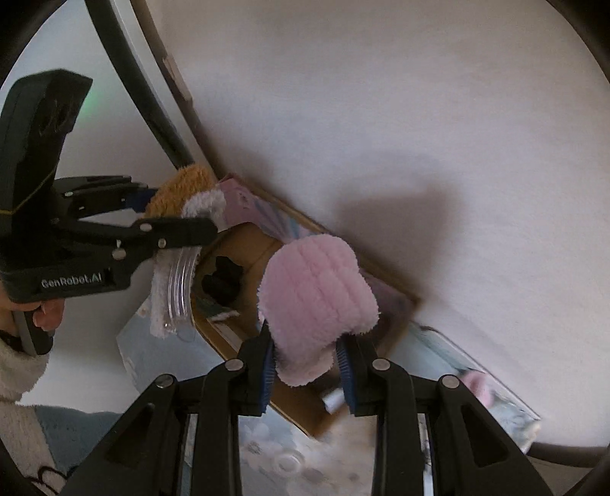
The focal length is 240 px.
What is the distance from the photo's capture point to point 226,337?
24.1 cm

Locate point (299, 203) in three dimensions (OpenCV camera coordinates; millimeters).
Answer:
(-5, -62, 275)

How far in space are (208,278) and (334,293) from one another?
26.8 cm

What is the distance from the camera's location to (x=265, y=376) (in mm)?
72

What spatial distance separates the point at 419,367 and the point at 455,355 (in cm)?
4.9

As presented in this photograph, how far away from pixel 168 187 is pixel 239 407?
0.155 m

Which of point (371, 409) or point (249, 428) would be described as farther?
point (249, 428)

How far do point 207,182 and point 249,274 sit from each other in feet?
0.644

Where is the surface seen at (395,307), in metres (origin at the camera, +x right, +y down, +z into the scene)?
(0.092, 0.052, 0.221)

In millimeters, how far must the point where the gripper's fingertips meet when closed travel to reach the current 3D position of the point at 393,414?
83

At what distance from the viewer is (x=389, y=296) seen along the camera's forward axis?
224 millimetres

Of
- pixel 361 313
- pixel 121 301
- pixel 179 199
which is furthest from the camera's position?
pixel 121 301

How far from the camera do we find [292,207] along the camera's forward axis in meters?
0.295

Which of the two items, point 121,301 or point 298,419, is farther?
point 121,301

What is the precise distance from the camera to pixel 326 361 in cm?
11.0

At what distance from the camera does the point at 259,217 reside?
13.10 inches

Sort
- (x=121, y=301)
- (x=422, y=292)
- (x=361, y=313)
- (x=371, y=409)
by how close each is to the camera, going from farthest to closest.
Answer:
(x=121, y=301) > (x=422, y=292) > (x=361, y=313) > (x=371, y=409)

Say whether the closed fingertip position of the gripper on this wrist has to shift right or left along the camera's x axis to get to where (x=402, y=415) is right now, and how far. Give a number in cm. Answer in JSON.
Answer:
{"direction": "right", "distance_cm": 2.6}

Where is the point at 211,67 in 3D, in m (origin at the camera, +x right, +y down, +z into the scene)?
(-0.107, -0.217, 0.190)

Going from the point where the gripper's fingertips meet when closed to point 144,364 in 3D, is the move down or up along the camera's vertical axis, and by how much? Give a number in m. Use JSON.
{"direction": "down", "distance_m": 0.142}

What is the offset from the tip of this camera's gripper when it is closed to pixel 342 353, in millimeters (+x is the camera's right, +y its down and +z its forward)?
(14, 3, -41)

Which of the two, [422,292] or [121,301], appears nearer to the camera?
[422,292]

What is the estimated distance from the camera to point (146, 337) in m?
0.312

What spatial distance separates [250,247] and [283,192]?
115 mm

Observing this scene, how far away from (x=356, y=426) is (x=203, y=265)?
1.069 feet

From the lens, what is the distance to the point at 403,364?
24.7 centimetres

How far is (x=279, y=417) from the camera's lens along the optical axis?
0.239 m
